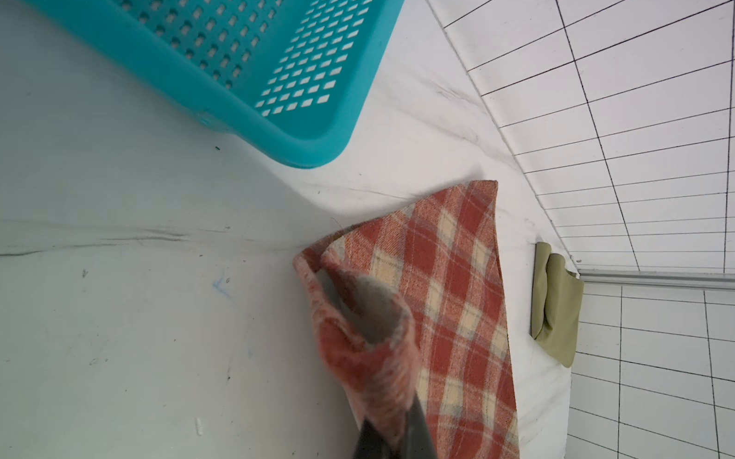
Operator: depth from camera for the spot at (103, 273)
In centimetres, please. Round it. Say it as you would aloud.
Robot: eighteen centimetres
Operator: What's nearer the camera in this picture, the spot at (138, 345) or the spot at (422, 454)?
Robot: the spot at (422, 454)
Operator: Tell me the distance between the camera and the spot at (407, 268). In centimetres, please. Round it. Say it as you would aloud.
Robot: thirty-four centimetres
